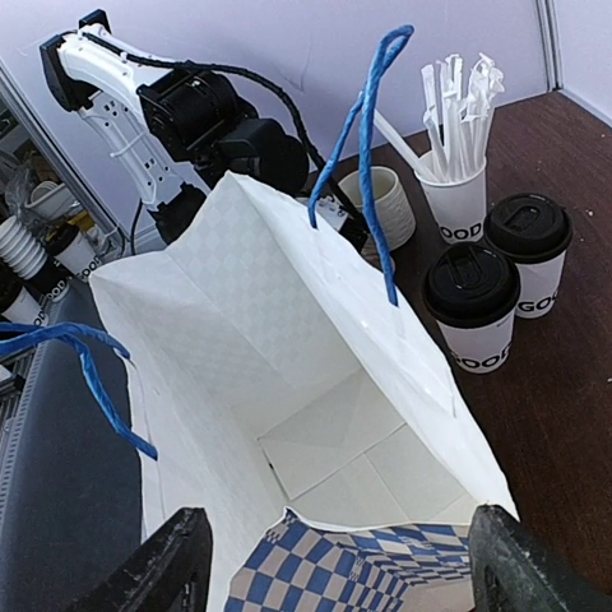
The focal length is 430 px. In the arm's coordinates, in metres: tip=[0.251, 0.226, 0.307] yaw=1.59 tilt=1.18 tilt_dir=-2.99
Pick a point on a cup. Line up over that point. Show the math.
Cup: at (472, 283)
Going straight down, the gripper lands at: (448, 595)
Gap right in the image: about 0.063 m
Gap up in the image: about 0.228 m
Image right, in the arm's axes = (cos(yaw), sin(yaw)) = (cos(1.59), sin(1.59)) = (-0.019, 1.000)
Image up, in the arm's axes = (-sin(yaw), cos(yaw)) = (-1.000, -0.019)
Move = gap right * image right + gap up * image up = 0.063 * (-0.019, 1.000) + 0.228 * (-1.000, -0.019) = (-0.229, 0.059) m
Target = tip + move = (0.251, 0.226) + (-0.229, 0.059) = (0.022, 0.285) m
Length of the move = sqrt((-0.229)^2 + 0.059^2) = 0.236 m
Lined up before moving (within 0.02 m)? 0.236 >= 0.02, so no
